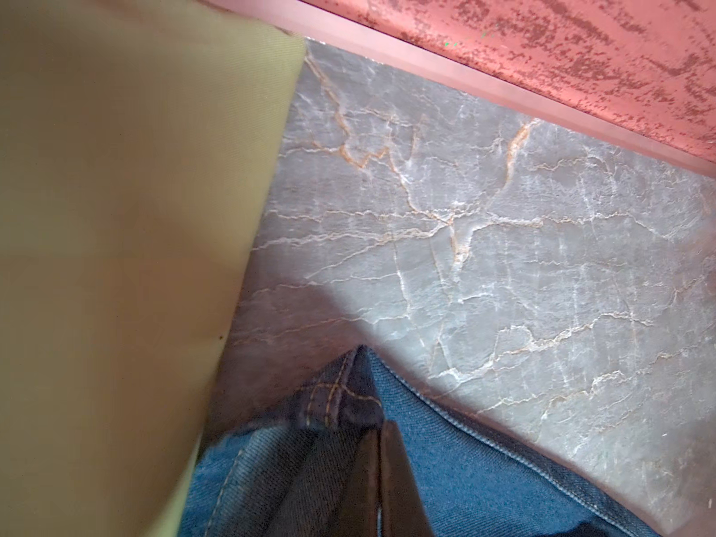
> Please tell me the depth of the surface at (417, 246) as seen from the camera.
Around 15.2 cm.
> Please tell me the depth of the surface at (352, 79) as seen from the camera.
Around 14.3 cm.
> Please tell me the depth of the surface at (686, 259) as seen from the camera.
Around 24.8 cm.
> Please tell me the depth of the surface at (401, 420) as seen from the camera.
Around 12.9 cm.
